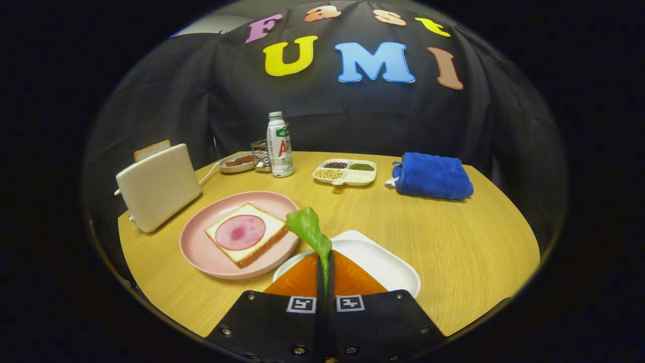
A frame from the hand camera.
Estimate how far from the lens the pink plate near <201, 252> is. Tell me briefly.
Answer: That's 17.4 centimetres.
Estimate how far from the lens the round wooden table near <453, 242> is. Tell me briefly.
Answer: That's 21.2 centimetres.
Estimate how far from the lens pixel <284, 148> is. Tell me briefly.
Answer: That's 42.4 centimetres.
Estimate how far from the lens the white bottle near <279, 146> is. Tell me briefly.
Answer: That's 41.5 centimetres.
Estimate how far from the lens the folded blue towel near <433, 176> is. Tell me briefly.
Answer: That's 31.9 centimetres.
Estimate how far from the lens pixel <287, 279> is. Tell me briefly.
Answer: That's 9.1 centimetres.
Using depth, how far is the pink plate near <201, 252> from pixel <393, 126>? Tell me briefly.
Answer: Just about 79.5 centimetres.
